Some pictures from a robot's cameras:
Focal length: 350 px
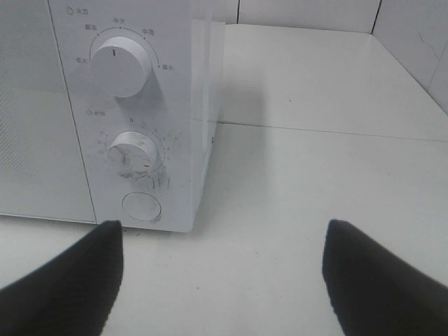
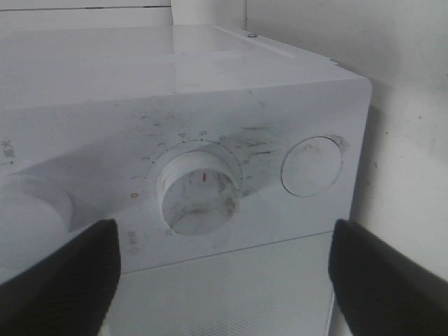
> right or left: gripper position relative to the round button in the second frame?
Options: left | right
left
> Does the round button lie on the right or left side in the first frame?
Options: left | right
left
